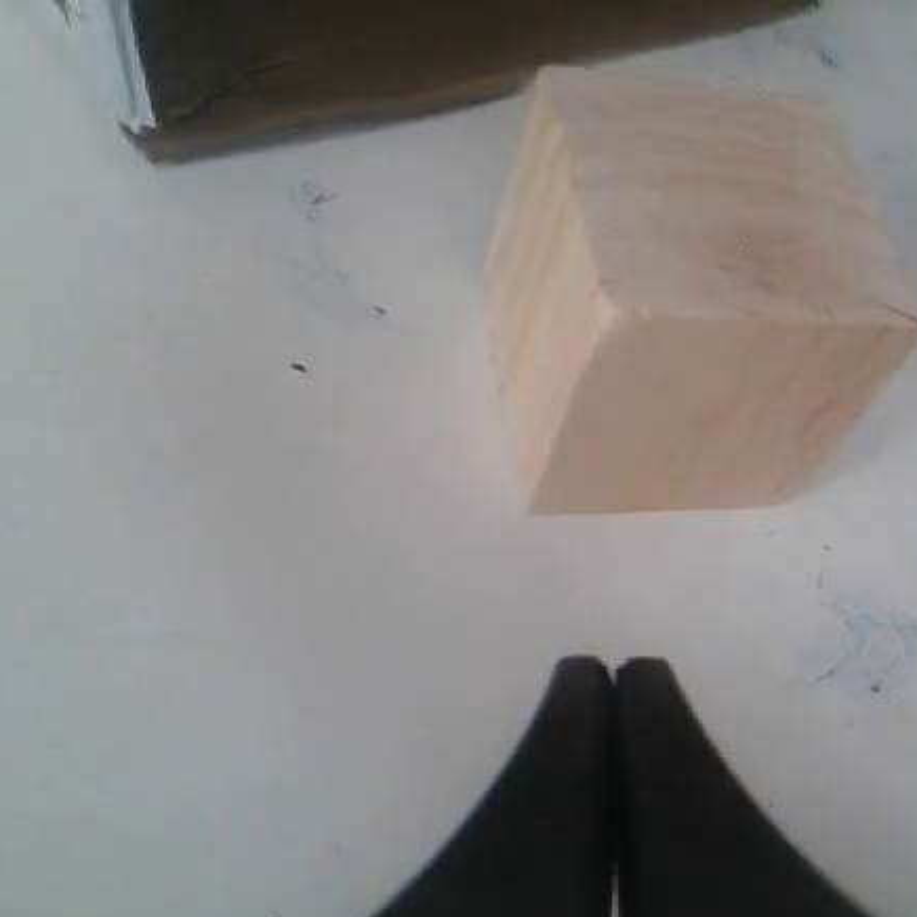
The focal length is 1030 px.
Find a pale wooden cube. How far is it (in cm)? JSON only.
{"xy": [697, 303], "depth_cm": 16.4}
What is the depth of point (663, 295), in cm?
16.4
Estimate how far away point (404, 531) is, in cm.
20.5
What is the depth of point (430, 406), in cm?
22.3
